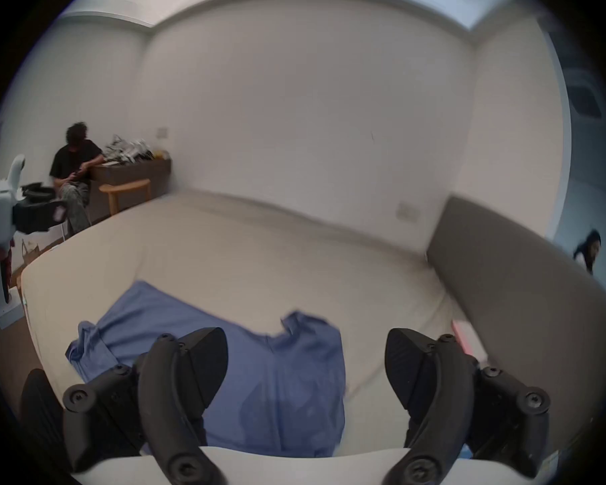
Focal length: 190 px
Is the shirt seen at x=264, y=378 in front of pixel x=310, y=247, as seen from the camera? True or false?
true

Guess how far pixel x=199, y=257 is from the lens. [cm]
I'd estimate 66.6 cm.

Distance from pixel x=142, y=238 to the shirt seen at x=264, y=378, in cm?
Estimated: 79.1 cm.

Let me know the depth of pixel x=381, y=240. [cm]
Estimated at 124.9 cm.

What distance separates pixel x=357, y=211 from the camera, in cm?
Estimated at 125.4 cm.

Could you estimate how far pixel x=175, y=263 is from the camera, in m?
The depth is 0.593 m.

